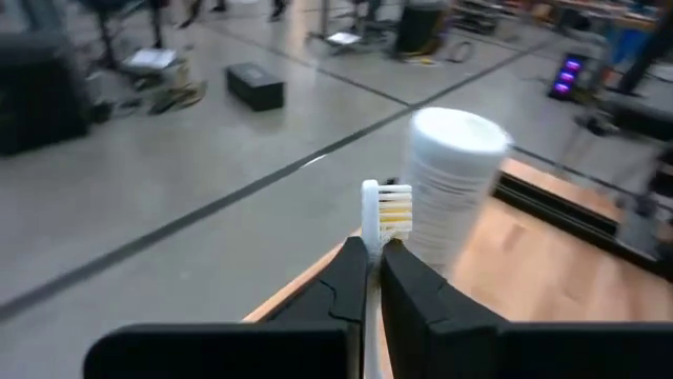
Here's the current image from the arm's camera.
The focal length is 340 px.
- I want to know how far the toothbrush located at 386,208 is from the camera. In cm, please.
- 11 cm
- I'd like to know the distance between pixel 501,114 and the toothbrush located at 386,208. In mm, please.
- 3378 mm
